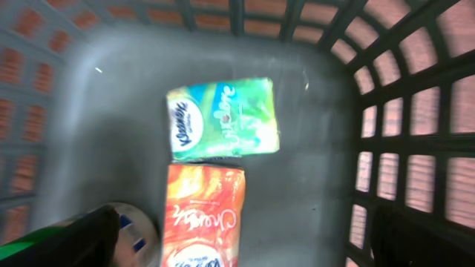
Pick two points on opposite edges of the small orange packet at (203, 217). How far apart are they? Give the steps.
Physical size ≈ 5.1 cm
Opposite edges: (165, 214), (240, 220)
Apparent size = √((240 − 165)² + (220 − 214)²) = 75 px
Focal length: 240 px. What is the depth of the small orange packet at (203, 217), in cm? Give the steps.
Depth = focal length × physical size / apparent size = 240 × 5.1 / 75 = 16.3 cm
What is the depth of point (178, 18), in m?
0.175
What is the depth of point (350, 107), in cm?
18.2
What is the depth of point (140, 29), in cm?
19.1
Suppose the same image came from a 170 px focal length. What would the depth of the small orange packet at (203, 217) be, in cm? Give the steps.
Depth = focal length × physical size / apparent size = 170 × 5.1 / 75 = 11.6 cm
